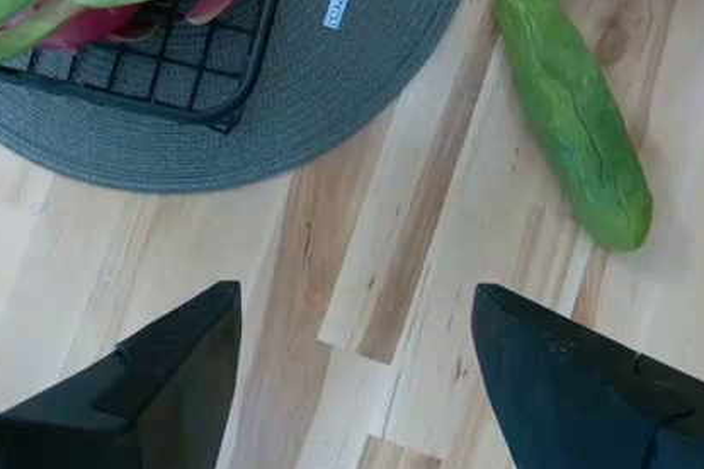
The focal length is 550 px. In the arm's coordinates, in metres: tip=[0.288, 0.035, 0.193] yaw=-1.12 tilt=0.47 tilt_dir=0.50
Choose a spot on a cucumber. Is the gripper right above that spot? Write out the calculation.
Cucumber: at (573, 113)
Going straight down, the gripper lands at: (347, 292)
Gap right in the image ~ 0.117 m
Gap up in the image ~ 0.092 m
Image right, in the arm's axes = (cos(yaw), sin(yaw)) = (cos(-1.12), sin(-1.12)) = (0.436, -0.900)
Image up, in the arm's axes = (-sin(yaw), cos(yaw)) = (0.900, 0.436)
Move = gap right * image right + gap up * image up = 0.117 * (0.436, -0.900) + 0.092 * (0.900, 0.436) = (0.134, -0.065) m
Goal = tip + move = (0.288, 0.035) + (0.134, -0.065) = (0.422, -0.030) m
Distance to move = sqrt(0.134**2 + (-0.065)**2) = 0.149 m
Lined up (within 0.02 m)? 0.149 >= 0.02, so no
